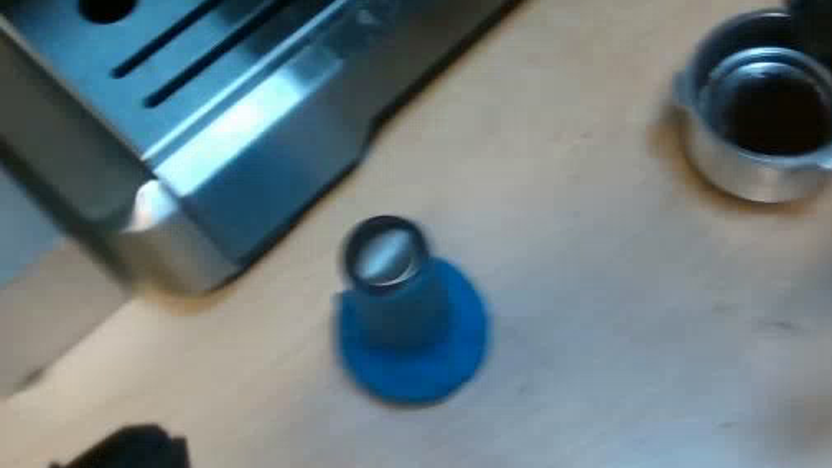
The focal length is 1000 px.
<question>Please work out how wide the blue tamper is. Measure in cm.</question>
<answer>4.7 centimetres.</answer>
